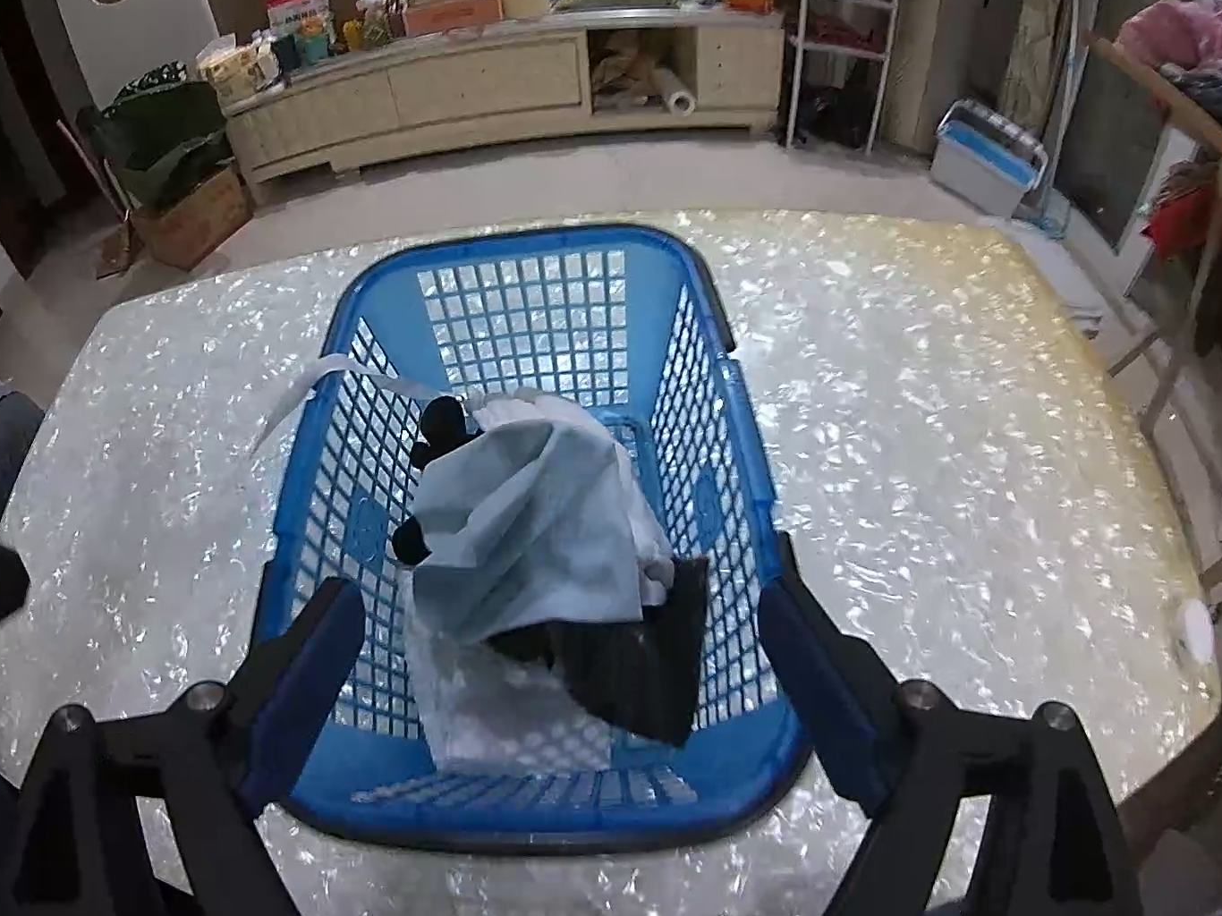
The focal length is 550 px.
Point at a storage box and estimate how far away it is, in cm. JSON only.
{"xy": [437, 14], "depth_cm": 114.6}
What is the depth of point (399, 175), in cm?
151.9
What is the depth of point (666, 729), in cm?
19.4
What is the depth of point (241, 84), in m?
1.18
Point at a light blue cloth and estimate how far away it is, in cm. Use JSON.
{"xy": [521, 515], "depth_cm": 19.6}
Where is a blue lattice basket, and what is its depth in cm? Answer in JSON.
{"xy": [606, 317], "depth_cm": 31.1}
